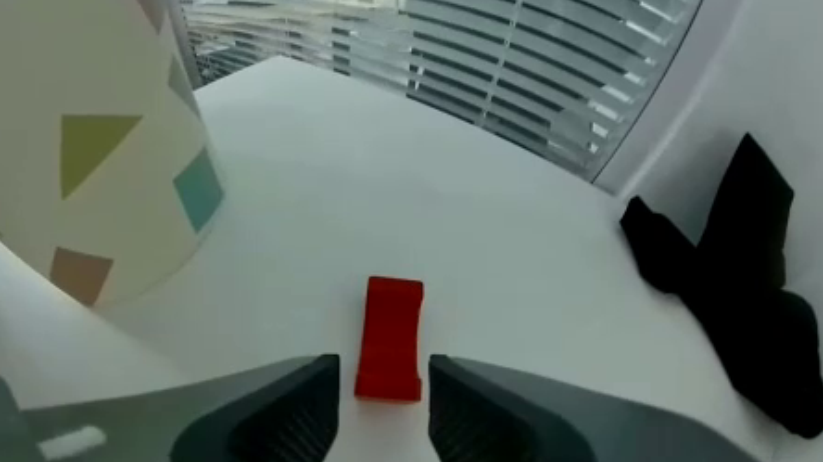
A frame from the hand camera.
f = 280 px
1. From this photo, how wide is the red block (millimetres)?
29 mm
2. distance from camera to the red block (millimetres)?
148 mm
